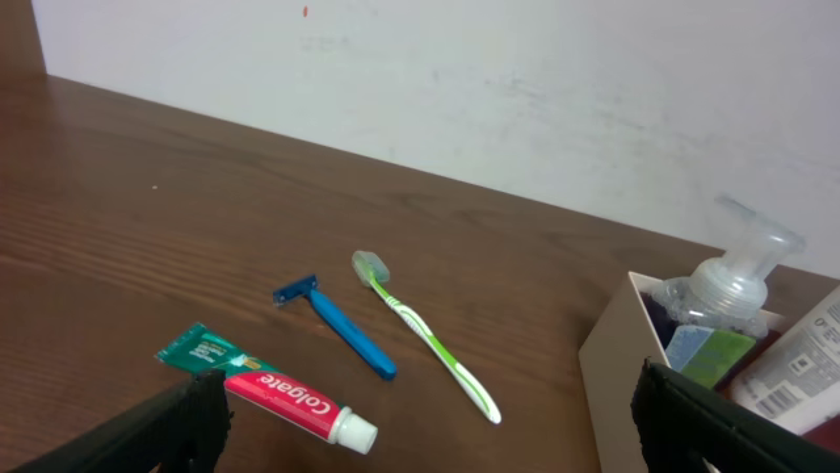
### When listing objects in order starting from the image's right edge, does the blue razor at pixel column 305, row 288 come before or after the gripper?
after

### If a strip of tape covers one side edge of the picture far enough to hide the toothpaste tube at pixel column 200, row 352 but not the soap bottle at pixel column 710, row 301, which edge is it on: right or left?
left

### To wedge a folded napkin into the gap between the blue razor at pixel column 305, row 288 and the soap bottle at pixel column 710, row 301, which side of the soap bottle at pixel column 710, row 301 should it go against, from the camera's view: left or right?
left

